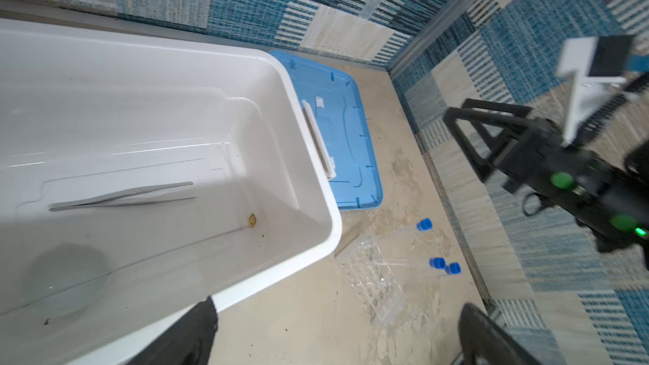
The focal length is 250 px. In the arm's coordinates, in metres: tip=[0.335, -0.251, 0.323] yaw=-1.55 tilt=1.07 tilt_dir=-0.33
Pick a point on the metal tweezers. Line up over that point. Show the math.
Metal tweezers: pixel (98, 202)
Where the gripper would land: (208, 322)
Error right in the picture: about -0.149 m
Error up in the picture: about 0.119 m
Picture right, in the arm's axes = (cos(yaw), sin(yaw)) = (cos(-1.55), sin(-1.55)) = (0.021, -1.000)
Picture up, in the arm's axes = (-sin(yaw), cos(yaw)) = (1.000, 0.021)
Move = error right * picture right + error up * picture up = -0.149 * (0.021, -1.000) + 0.119 * (1.000, 0.021) = (0.116, 0.151) m
New position = tip + move = (0.335, -0.251) + (0.116, 0.151) = (0.451, -0.100) m
Distance to move = sqrt(0.116^2 + 0.151^2) = 0.190 m
Lined up before moving (within 0.02 m)? 0.190 >= 0.02, so no
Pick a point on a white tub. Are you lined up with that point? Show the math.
White tub: pixel (120, 112)
Where the gripper would land: (208, 322)
Error right in the picture: about -0.145 m
Error up in the picture: about 0.193 m
Picture right, in the arm's axes = (cos(yaw), sin(yaw)) = (cos(-1.55), sin(-1.55)) = (0.021, -1.000)
Picture up, in the arm's axes = (-sin(yaw), cos(yaw)) = (1.000, 0.021)
Move = error right * picture right + error up * picture up = -0.145 * (0.021, -1.000) + 0.193 * (1.000, 0.021) = (0.190, 0.149) m
New position = tip + move = (0.335, -0.251) + (0.190, 0.149) = (0.525, -0.102) m
Distance to move = sqrt(0.190^2 + 0.149^2) = 0.241 m
Lined up (within 0.02 m)? 0.241 >= 0.02, so no
